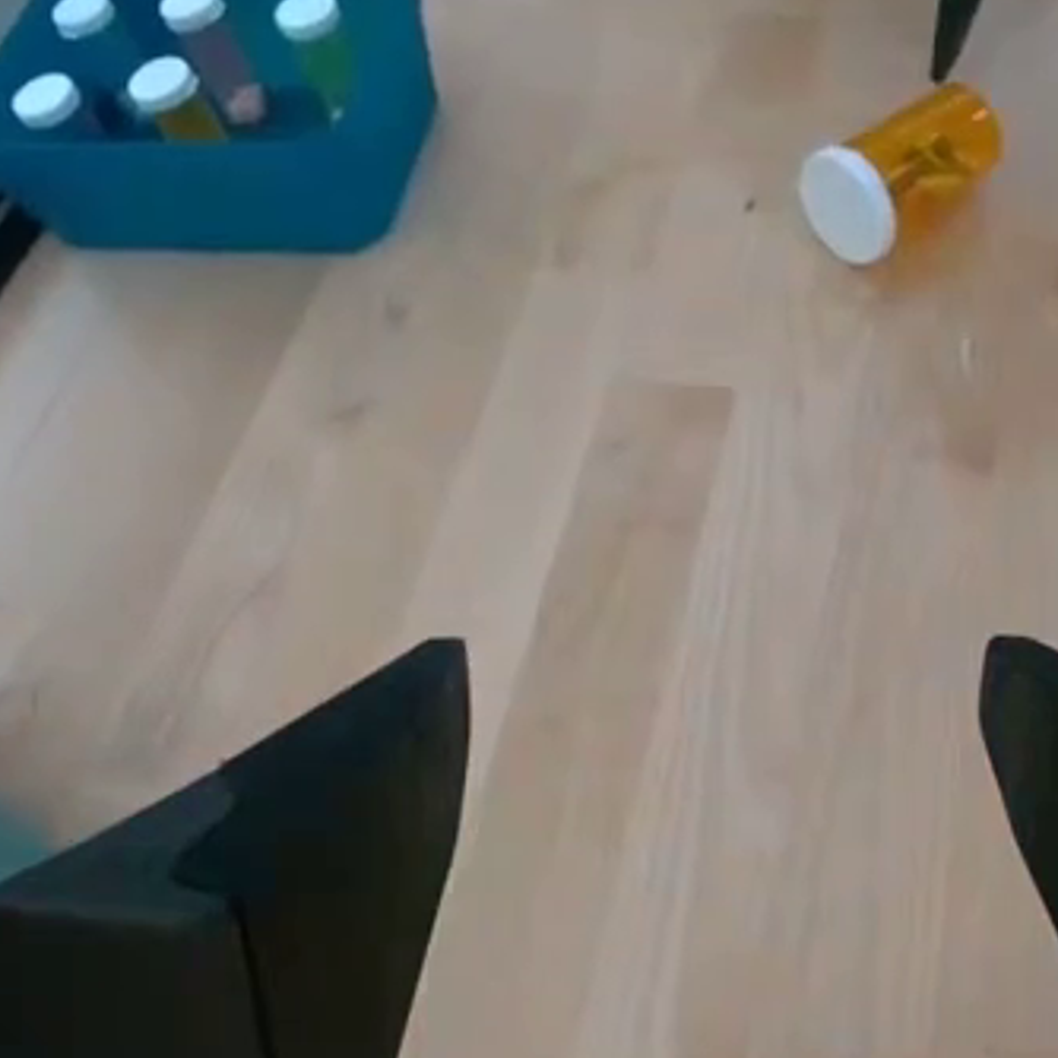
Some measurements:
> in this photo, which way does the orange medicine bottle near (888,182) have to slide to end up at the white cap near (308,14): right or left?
left
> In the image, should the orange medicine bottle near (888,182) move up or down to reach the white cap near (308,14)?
up
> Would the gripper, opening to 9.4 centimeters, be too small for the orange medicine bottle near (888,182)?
nope
